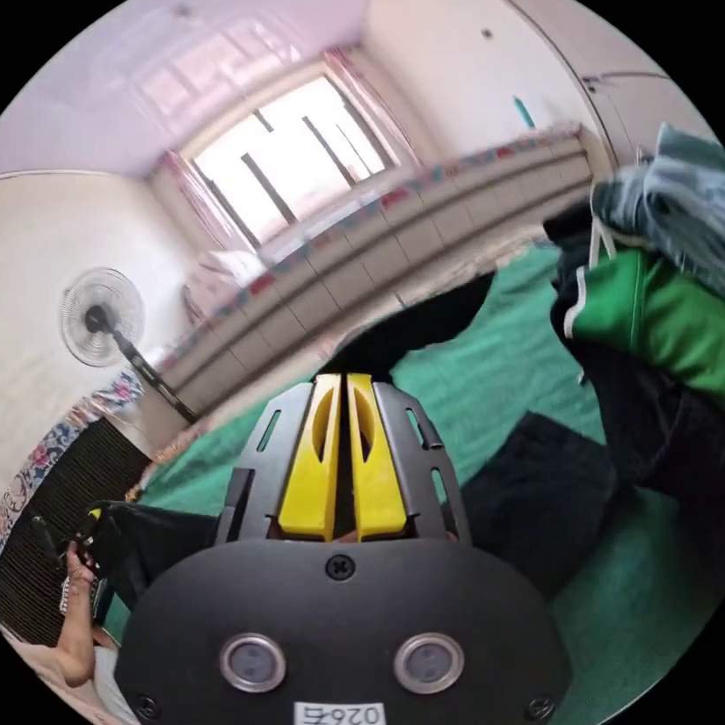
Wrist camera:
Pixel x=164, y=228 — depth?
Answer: 282.8 cm
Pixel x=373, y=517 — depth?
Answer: 5.9 cm
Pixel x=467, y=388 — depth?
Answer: 49.2 cm
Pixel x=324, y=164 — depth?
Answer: 331.5 cm
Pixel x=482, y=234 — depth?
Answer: 166.4 cm
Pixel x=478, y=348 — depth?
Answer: 56.7 cm
